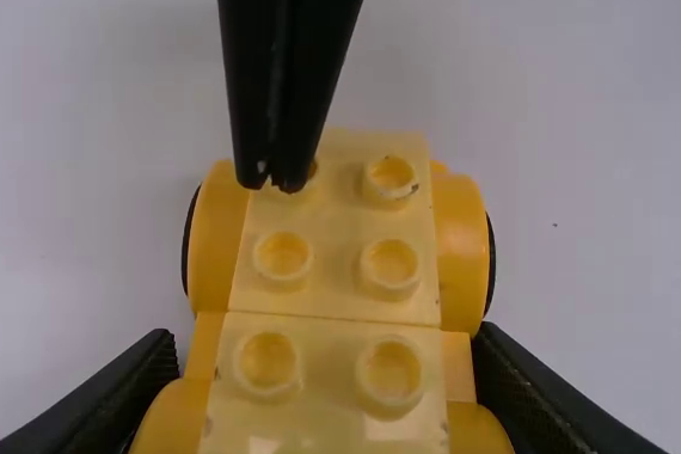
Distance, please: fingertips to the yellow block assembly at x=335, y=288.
30mm
